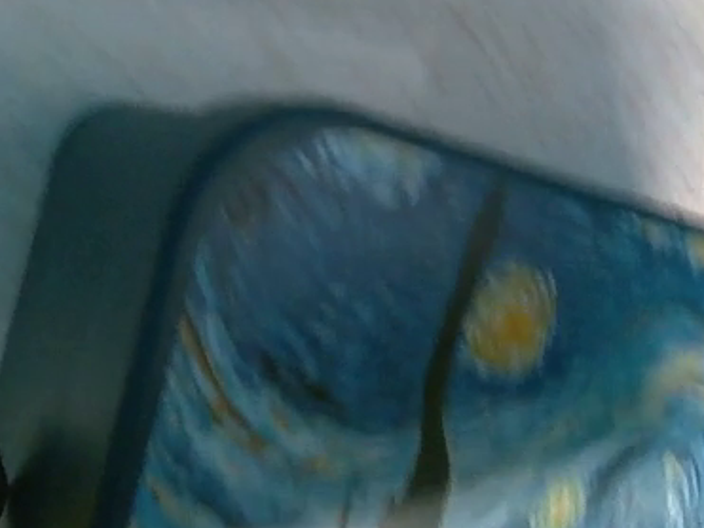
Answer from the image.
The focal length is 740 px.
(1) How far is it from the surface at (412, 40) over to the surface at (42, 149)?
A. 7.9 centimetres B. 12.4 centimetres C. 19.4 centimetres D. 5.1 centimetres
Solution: A
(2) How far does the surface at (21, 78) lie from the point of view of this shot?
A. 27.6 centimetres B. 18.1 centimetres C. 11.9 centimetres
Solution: C
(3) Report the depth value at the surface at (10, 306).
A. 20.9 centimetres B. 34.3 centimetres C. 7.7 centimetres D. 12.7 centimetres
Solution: D
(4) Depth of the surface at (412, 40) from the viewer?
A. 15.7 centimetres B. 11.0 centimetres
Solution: A
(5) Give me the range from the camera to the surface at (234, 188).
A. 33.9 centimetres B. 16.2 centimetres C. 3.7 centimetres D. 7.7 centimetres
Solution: D
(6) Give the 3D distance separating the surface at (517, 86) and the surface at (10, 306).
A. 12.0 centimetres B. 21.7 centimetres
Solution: A
